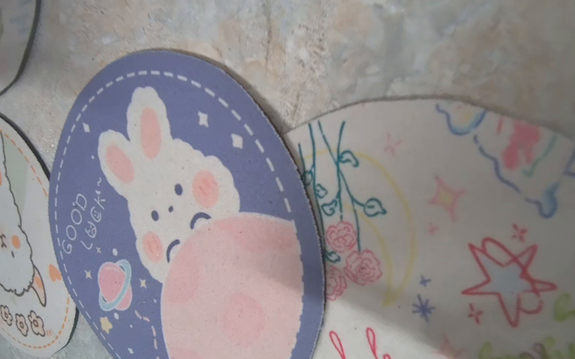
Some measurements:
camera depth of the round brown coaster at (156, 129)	Round brown coaster not visible
point (195, 261) z-depth	15 centimetres
point (155, 58) distance from the bunny coaster at (179, 214)	7 centimetres
